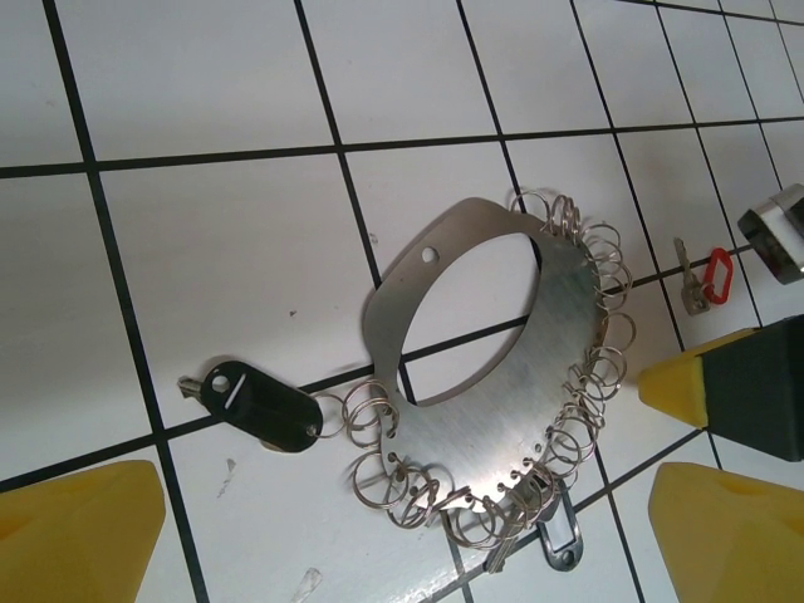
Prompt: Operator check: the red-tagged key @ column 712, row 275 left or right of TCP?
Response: It's right for the red-tagged key @ column 712, row 275.

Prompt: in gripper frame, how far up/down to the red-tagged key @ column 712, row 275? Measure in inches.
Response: Go 2.4 in down.

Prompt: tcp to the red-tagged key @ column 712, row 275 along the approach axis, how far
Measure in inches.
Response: I'd say 9.7 in.

